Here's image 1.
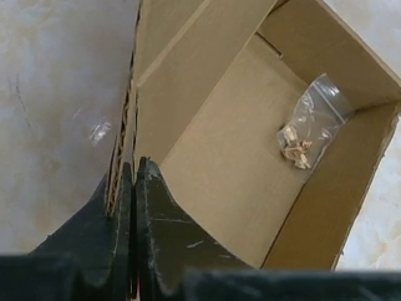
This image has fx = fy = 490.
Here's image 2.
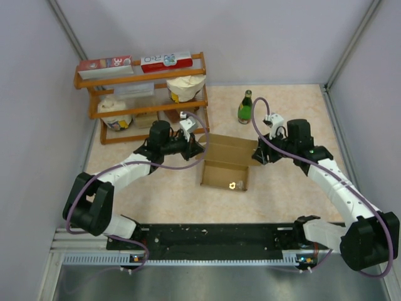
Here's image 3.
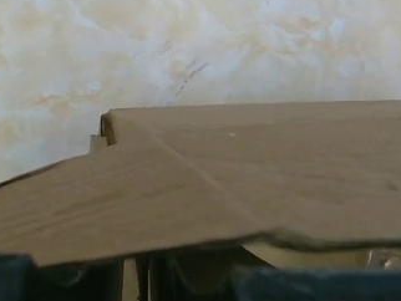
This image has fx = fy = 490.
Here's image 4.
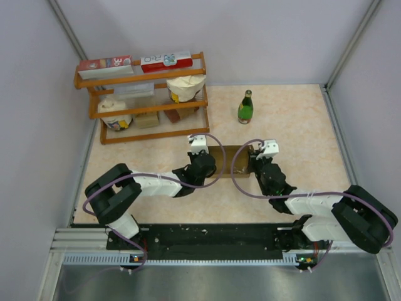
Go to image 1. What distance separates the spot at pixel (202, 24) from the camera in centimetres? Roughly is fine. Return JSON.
{"result_cm": 15}

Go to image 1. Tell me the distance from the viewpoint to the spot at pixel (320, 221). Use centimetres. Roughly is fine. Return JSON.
{"result_cm": 29}

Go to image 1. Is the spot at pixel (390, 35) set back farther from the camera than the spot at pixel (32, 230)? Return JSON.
{"result": true}

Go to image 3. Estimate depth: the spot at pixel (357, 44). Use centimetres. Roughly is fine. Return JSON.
{"result_cm": 27}

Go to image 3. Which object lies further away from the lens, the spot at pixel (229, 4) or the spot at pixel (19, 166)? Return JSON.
{"result": "spot at pixel (229, 4)"}

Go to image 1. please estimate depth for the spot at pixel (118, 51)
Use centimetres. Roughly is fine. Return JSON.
{"result_cm": 30}

